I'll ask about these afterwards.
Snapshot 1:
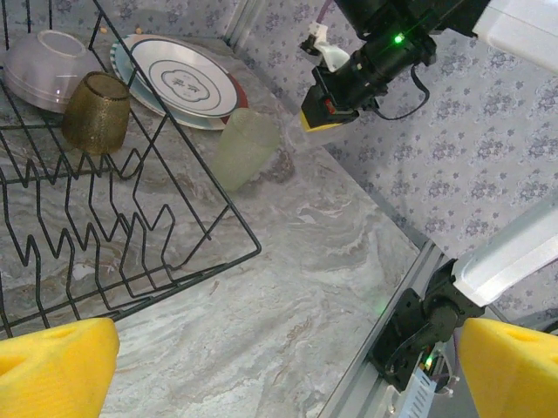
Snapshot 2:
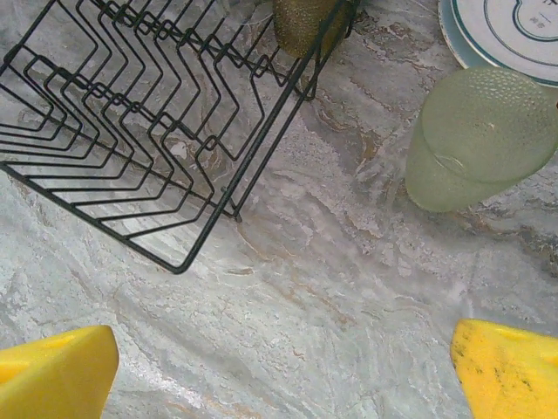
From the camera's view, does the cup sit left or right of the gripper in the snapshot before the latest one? left
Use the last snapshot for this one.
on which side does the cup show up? right
